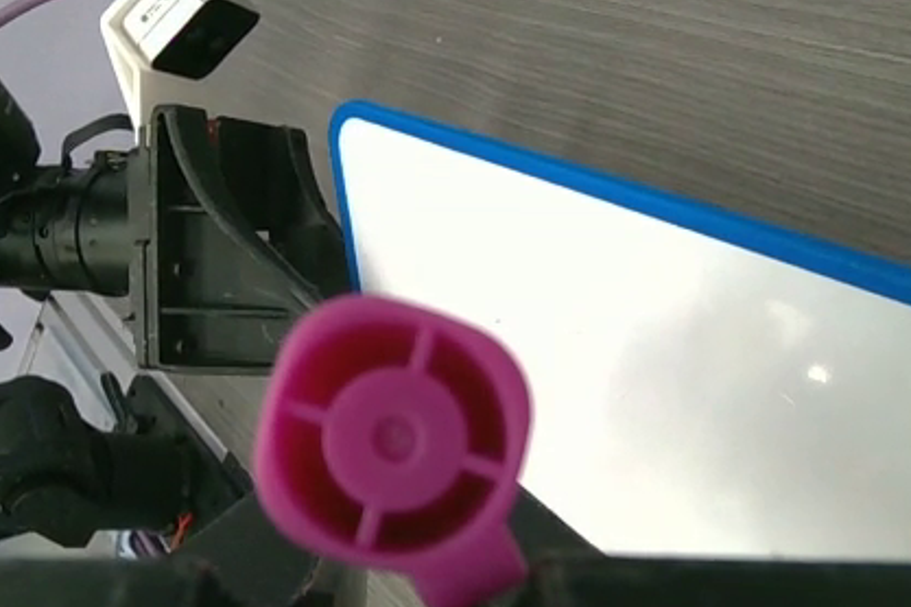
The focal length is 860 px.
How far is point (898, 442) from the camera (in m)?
0.18
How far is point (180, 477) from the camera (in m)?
0.55
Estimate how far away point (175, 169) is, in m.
0.32
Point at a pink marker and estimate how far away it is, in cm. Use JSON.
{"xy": [398, 409], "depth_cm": 6.0}
